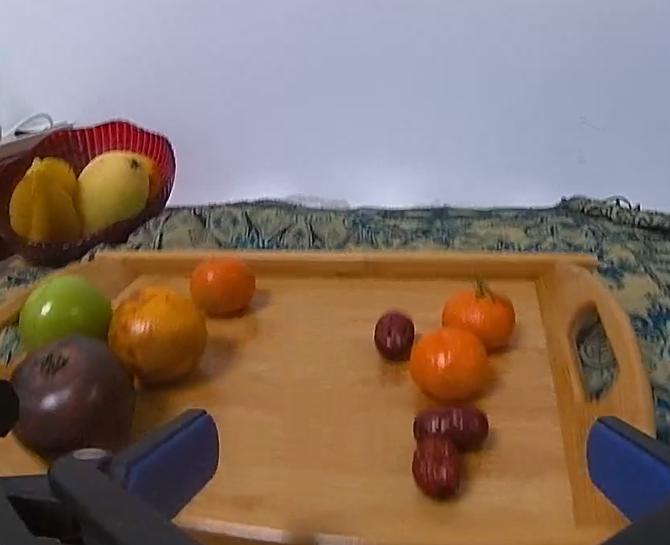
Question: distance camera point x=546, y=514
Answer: around 20.2 centimetres

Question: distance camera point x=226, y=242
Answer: around 53.1 centimetres

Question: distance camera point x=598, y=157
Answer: around 67.3 centimetres

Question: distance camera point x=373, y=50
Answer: around 69.3 centimetres

